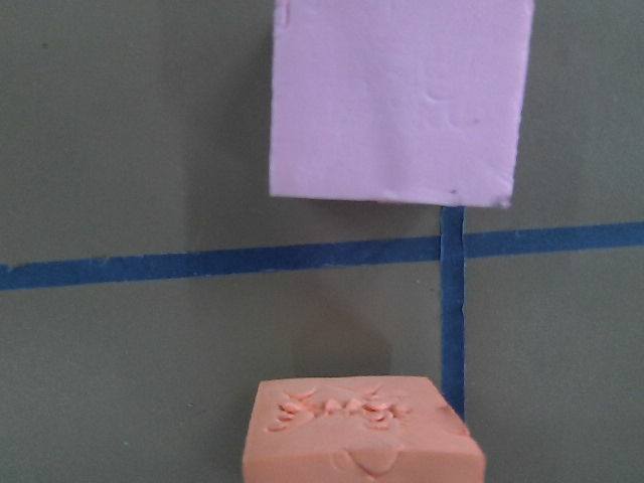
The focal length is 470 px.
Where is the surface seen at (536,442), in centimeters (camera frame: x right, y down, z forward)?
(9.2, 8.5, 20.1)

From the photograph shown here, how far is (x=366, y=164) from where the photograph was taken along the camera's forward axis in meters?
0.117

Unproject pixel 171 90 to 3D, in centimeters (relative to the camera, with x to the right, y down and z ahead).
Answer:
(-5.4, -5.5, 16.7)

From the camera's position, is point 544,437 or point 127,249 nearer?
point 127,249

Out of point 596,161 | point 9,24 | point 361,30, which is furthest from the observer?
point 596,161

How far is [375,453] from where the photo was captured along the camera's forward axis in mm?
115

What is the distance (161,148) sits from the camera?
170 millimetres

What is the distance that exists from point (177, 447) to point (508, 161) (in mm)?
164

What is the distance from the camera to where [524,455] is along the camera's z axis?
20.2cm

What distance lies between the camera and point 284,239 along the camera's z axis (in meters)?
0.178

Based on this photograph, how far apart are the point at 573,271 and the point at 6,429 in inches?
9.21

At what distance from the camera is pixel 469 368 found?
0.193 m

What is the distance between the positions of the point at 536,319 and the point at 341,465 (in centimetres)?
11.6

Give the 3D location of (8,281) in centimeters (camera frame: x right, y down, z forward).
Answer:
(-11.7, 1.4, 17.3)

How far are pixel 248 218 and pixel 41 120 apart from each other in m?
0.080

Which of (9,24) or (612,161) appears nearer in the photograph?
(9,24)

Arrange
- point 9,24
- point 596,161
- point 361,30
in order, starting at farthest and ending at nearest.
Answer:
point 596,161
point 9,24
point 361,30

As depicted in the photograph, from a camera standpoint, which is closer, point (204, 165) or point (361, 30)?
point (361, 30)

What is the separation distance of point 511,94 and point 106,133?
13.4cm

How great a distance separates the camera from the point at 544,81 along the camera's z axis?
0.577ft

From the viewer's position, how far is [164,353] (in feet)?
0.598

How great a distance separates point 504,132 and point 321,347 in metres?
0.108

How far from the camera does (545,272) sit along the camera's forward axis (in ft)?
0.619
